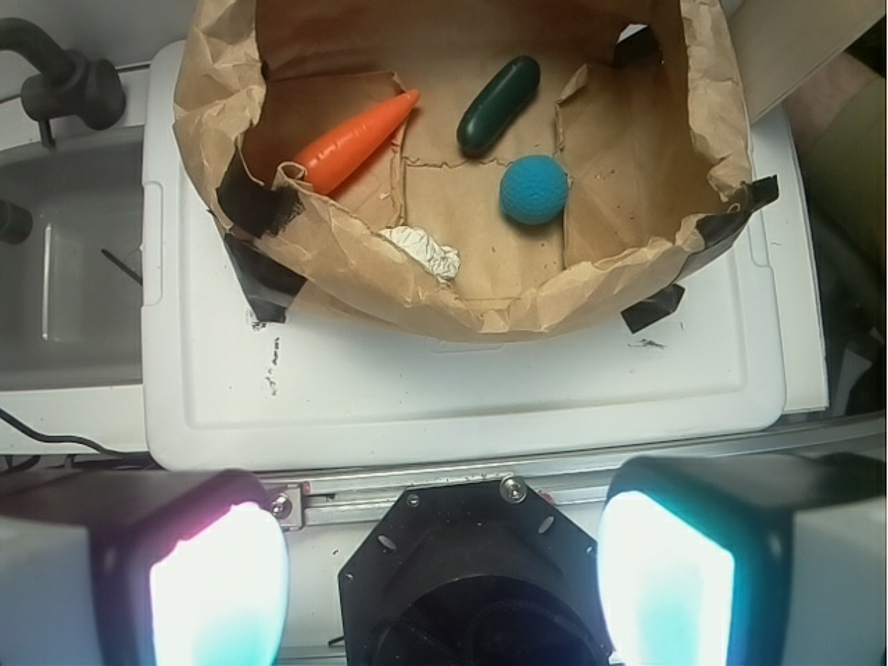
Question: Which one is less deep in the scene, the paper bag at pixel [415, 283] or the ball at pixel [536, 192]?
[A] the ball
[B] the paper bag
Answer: [B] the paper bag

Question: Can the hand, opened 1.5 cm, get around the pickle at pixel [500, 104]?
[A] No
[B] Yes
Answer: [A] No

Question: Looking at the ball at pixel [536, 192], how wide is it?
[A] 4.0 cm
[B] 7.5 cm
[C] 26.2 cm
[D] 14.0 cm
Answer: [A] 4.0 cm

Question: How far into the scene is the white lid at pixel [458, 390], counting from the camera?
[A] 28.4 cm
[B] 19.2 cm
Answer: [A] 28.4 cm

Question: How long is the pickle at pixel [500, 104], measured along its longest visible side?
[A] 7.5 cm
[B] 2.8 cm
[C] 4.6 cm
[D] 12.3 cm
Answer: [A] 7.5 cm

